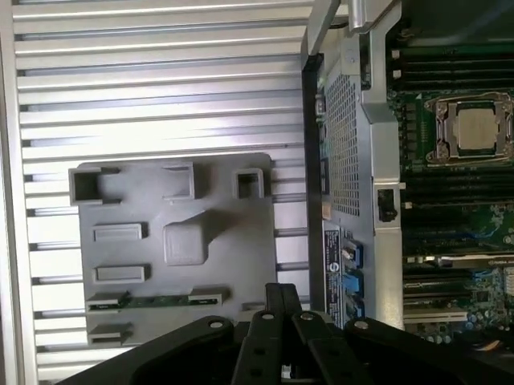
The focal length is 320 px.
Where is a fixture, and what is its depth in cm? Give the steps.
Pixel: (216, 200)
Endpoints: (81, 257), (273, 242)
Span in the image = √((273 - 81)² + (257 - 242)²) = 193 px
Actual span ≈ 21.7 cm
Distance = focal length × actual span / span in the image = 320 × 21.7 / 193 = 36.0 cm
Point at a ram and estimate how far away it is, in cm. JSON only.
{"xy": [157, 301], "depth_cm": 34.9}
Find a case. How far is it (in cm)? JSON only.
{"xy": [345, 119], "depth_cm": 24.3}
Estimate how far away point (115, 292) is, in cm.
35.3
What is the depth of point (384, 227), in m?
0.190
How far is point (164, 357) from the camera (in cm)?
8.3
